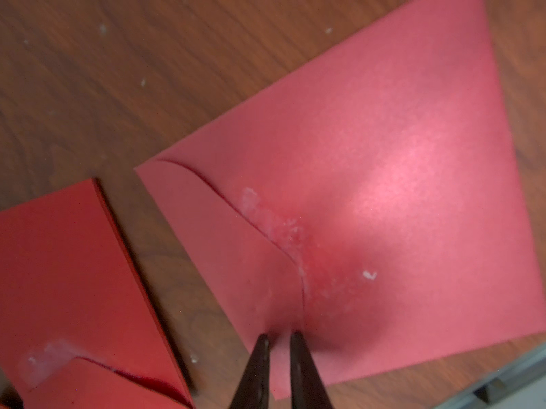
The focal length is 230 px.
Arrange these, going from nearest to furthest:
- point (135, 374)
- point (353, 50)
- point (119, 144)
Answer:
point (353, 50), point (119, 144), point (135, 374)

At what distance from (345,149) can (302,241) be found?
3.3 centimetres

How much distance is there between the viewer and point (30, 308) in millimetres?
114

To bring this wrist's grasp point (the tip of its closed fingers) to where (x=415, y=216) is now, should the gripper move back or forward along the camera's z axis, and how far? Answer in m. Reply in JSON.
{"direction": "back", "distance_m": 0.021}

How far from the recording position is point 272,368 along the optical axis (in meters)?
0.10

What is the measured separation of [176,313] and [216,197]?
0.06 metres

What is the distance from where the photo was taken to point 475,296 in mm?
76

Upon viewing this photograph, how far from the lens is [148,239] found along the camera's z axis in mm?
93

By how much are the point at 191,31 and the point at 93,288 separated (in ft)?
0.34

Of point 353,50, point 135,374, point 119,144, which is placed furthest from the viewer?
point 135,374

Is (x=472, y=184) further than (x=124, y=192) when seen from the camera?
No

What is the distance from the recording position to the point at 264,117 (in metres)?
0.07

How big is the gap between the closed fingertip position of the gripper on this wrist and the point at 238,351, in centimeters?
2.4

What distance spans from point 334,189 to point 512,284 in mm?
67

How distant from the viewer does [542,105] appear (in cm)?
5.9

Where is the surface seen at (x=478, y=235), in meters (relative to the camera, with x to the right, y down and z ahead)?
(0.066, 0.009, 0.071)

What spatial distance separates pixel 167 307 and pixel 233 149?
72mm

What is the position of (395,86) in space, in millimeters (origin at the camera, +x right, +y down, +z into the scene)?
(35, -31, 64)

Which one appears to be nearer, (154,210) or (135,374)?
(154,210)

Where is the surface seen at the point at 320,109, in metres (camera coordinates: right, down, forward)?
(0.015, -0.027, 0.069)

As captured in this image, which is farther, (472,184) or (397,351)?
(397,351)

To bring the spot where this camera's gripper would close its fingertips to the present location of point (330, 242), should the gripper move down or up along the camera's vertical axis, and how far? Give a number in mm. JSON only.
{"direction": "up", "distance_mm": 40}

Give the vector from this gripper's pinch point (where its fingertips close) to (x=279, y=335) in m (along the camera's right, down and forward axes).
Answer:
(-0.001, -0.002, 0.000)

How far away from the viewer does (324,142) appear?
0.235 feet

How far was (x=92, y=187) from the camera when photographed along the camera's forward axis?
8.8 cm

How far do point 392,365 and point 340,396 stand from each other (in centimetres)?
3.1

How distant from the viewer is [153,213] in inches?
3.52
